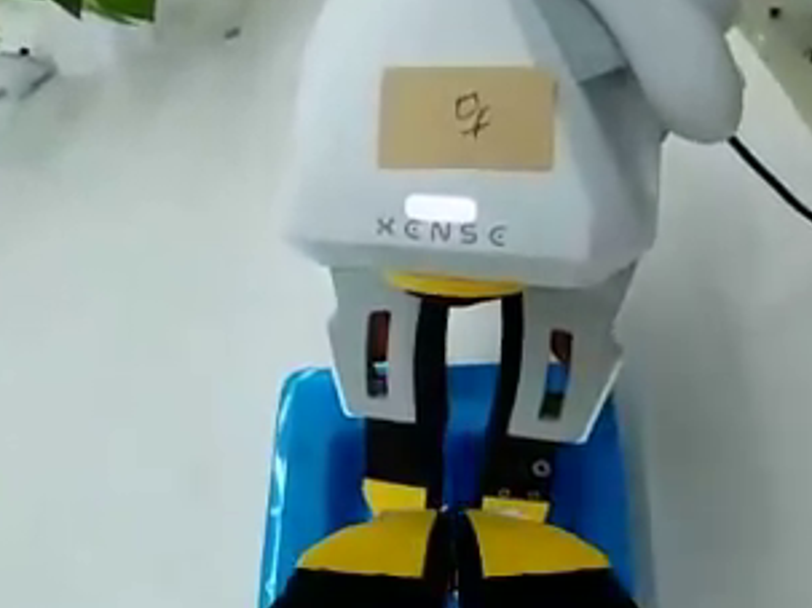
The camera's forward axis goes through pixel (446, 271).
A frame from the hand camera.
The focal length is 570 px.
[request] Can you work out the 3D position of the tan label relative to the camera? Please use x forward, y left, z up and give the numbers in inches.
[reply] (3.2, 0.0, 0.8)
